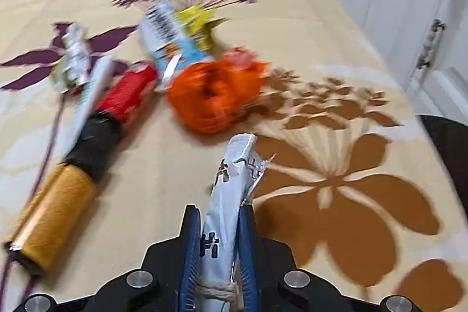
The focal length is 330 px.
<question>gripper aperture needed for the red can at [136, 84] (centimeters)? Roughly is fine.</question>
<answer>2</answer>
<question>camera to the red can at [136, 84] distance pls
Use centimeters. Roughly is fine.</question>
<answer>20</answer>
